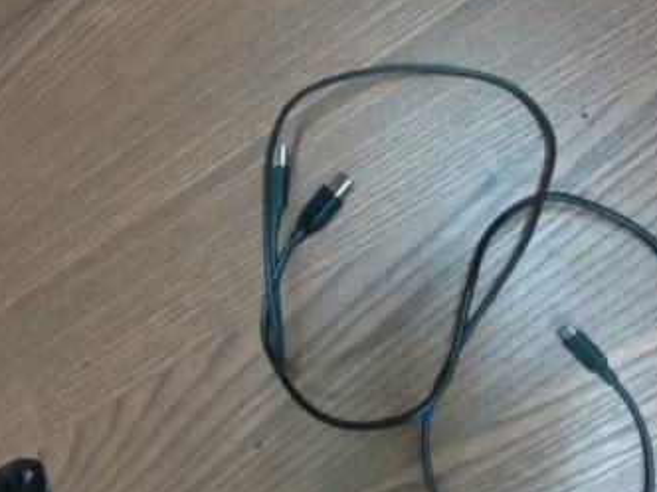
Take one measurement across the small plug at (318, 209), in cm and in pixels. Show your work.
Physical span: about 4.0 cm
Edge pixels: (303, 230), (345, 177)
Span in the image = sqrt((345 - 303)^2 + (230 - 177)^2) = 68 px
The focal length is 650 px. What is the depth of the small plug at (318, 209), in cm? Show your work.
Depth = focal length * physical span / span in the image = 650 * 4.0 / 68 = 38.2 cm
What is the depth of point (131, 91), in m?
0.407
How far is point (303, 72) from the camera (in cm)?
39.1
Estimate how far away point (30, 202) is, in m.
0.412
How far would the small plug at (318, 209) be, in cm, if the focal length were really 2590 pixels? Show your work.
Depth = focal length * physical span / span in the image = 2590 * 4.0 / 68 = 152.4 cm
